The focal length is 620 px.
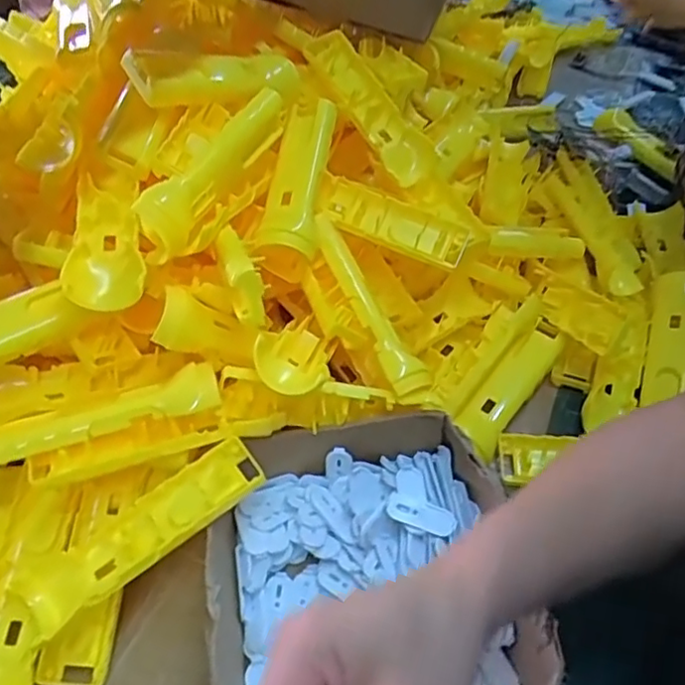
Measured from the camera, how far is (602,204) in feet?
2.25

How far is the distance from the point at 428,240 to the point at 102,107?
0.928 feet

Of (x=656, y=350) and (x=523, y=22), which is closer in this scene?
(x=656, y=350)

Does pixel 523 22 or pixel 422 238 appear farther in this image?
pixel 523 22

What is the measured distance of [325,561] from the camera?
440 millimetres

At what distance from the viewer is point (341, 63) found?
557 millimetres

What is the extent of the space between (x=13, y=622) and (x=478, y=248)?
0.45 meters

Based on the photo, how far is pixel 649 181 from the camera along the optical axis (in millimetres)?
754

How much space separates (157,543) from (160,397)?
0.298ft

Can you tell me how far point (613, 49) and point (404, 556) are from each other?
0.95 meters

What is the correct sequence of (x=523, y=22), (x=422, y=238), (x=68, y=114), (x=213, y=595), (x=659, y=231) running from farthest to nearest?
1. (x=523, y=22)
2. (x=659, y=231)
3. (x=422, y=238)
4. (x=68, y=114)
5. (x=213, y=595)

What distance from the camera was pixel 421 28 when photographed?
0.57m

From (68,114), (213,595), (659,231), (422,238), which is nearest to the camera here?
(213,595)

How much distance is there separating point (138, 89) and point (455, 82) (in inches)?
21.25

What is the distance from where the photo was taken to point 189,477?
1.371ft

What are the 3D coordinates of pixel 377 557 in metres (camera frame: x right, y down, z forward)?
(0.025, 0.150, 0.436)

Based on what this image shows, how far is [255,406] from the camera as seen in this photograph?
43.9 cm

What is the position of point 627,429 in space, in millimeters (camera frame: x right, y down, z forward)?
(161, 49, 351)

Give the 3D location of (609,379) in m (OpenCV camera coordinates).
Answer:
(0.238, 0.033, 0.557)

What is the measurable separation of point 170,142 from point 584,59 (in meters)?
0.76

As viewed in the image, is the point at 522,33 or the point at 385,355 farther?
the point at 522,33

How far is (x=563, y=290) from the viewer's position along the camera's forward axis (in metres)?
0.56

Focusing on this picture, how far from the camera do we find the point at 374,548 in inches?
17.28
